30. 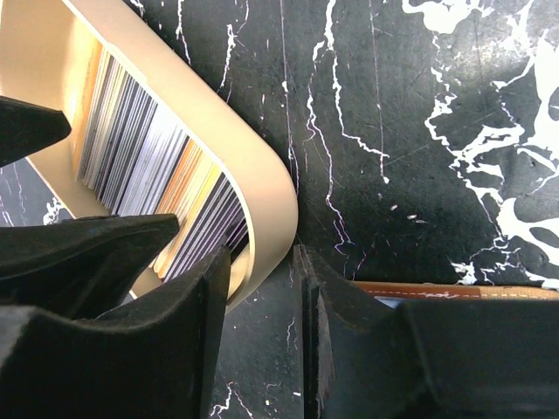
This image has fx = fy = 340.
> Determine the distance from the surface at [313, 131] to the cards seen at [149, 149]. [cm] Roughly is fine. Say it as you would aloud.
nine centimetres
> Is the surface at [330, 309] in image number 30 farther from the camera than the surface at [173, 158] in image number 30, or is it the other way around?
the surface at [173, 158] in image number 30
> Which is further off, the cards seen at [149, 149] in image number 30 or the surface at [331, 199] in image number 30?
the cards seen at [149, 149] in image number 30
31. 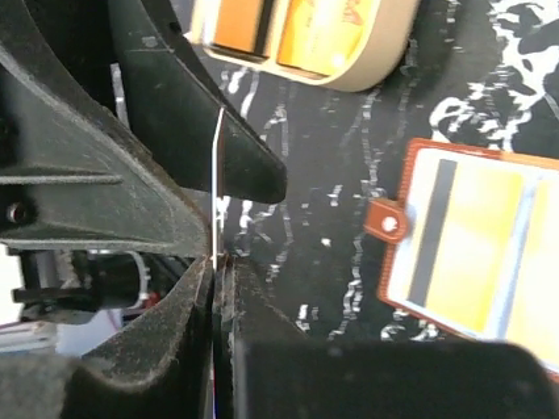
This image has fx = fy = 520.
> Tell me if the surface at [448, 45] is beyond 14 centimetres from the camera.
yep
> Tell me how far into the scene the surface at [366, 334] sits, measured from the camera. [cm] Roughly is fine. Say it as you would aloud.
thirty-five centimetres
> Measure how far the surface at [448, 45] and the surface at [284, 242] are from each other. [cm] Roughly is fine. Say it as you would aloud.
nineteen centimetres
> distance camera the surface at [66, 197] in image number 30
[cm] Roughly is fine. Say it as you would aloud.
twenty centimetres
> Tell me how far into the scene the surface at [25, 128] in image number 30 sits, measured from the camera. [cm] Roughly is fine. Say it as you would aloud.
seventeen centimetres
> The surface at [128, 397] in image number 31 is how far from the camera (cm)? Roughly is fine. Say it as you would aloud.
four centimetres
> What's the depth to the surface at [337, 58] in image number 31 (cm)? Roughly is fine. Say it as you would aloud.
thirty-five centimetres
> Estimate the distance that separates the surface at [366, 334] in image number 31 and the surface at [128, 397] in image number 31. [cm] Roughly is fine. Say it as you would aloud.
thirty-two centimetres
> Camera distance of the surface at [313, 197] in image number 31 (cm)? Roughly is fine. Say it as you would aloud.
thirty-nine centimetres
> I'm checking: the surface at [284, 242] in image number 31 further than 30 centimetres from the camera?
yep
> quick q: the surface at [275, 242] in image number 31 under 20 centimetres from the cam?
nope
